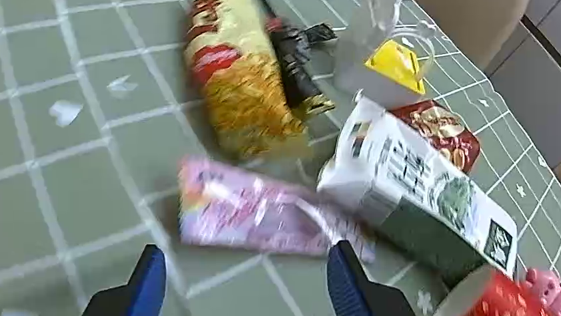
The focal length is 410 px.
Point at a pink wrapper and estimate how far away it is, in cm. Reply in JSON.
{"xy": [249, 214], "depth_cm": 18.6}
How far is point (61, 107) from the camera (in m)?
0.192
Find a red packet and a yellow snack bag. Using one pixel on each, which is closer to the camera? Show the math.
Red packet: pixel (442, 131), depth: about 27.2 cm
Yellow snack bag: pixel (242, 77), depth: about 21.2 cm
Compare the depths: 21.2 < 27.2
Closer to the camera: yellow snack bag
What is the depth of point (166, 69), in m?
0.235
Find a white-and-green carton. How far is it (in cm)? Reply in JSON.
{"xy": [415, 191], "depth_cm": 21.3}
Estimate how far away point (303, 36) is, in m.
0.265
